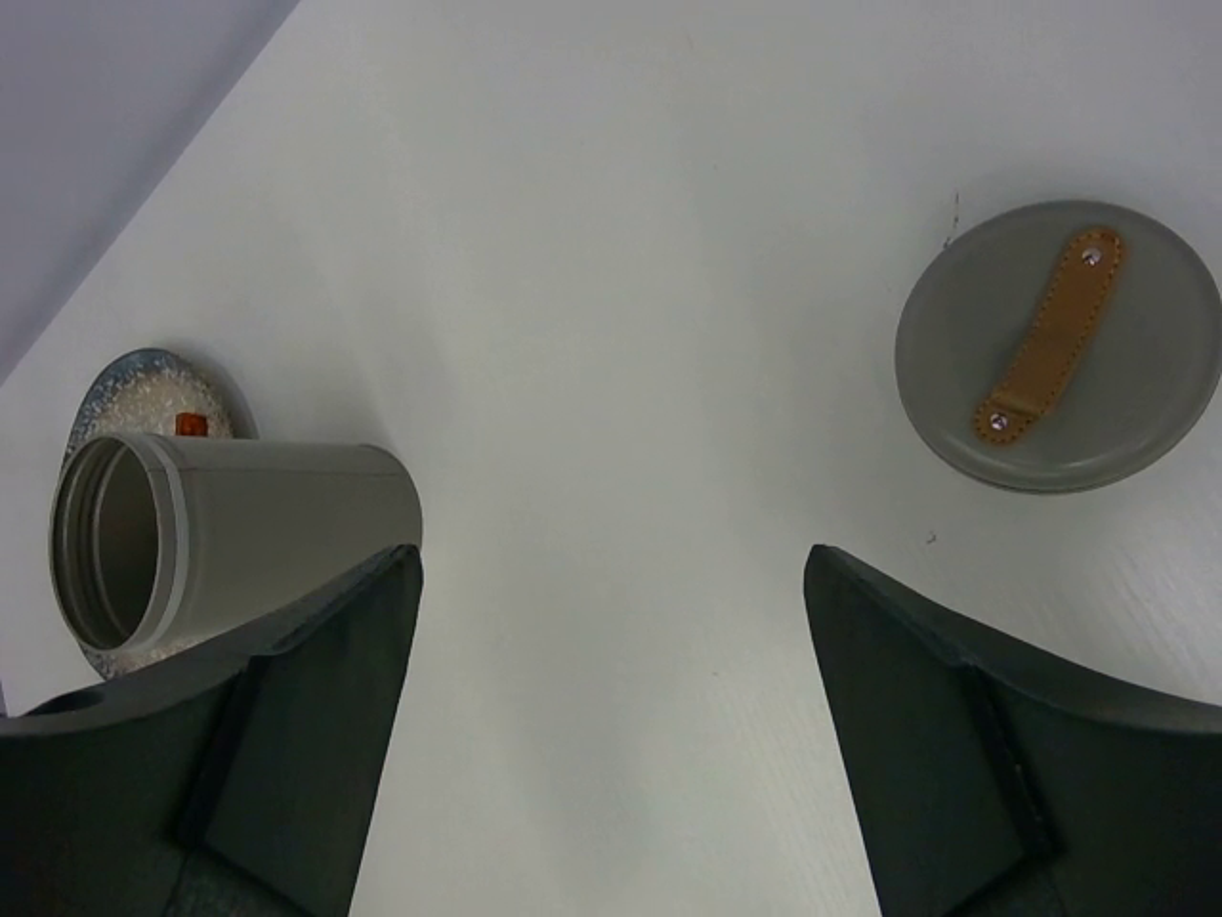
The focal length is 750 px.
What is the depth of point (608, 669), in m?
0.386
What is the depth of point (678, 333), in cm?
37.0
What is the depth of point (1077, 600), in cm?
28.2
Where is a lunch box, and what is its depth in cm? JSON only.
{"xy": [230, 526], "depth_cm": 35.0}
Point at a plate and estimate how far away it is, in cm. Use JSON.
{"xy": [117, 390], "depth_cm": 61.2}
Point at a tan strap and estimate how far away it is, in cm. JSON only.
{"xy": [1060, 342], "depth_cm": 26.2}
